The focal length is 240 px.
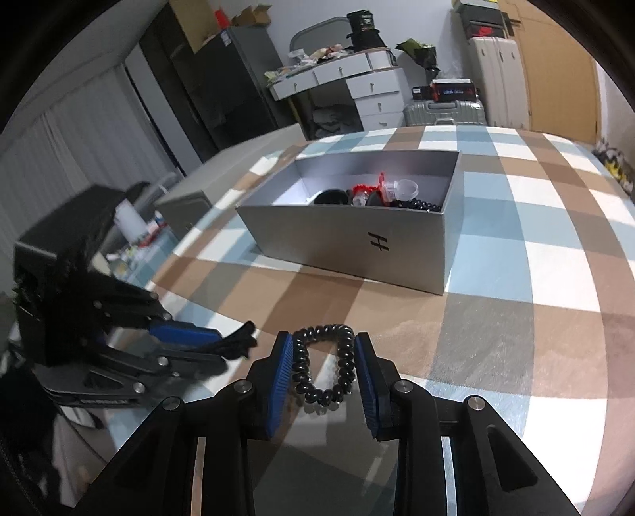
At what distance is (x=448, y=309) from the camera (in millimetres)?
142

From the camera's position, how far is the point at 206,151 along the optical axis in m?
2.307

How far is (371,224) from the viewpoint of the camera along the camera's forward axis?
5.49 inches

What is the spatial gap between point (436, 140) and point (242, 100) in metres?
1.983

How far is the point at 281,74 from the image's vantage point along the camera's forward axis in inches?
55.71

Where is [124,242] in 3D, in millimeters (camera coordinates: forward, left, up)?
(1022, 1120, 188)

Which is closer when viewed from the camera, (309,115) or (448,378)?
(448,378)

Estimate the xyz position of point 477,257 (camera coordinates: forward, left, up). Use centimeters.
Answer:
(16.0, -11.6, 1.4)

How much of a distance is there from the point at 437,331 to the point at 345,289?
76mm

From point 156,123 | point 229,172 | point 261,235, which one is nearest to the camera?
point 261,235

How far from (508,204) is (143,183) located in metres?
2.685

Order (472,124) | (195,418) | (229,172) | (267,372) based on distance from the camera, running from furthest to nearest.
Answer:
(472,124), (229,172), (267,372), (195,418)

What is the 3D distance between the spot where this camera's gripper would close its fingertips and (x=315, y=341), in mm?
34

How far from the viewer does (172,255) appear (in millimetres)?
362

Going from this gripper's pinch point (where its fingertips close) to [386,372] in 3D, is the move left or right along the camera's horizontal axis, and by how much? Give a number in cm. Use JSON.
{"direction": "right", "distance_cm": 2.3}

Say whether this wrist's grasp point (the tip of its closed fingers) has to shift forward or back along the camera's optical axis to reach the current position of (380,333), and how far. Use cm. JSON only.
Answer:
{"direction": "forward", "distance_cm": 2.0}

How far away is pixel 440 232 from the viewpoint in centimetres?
11.6

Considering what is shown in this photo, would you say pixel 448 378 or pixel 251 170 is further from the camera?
pixel 251 170

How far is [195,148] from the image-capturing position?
2.305m

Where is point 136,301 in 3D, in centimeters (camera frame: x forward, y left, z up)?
(15.5, 15.3, -2.1)

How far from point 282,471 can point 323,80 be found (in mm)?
1855

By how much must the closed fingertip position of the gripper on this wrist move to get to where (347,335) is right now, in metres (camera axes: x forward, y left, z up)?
(0.016, -0.013, 0.000)

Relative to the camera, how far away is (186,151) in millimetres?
2364

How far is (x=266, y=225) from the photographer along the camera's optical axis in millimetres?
206

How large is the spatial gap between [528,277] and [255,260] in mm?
253

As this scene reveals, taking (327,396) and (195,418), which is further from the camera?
(327,396)

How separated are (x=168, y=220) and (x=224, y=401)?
2.686 ft
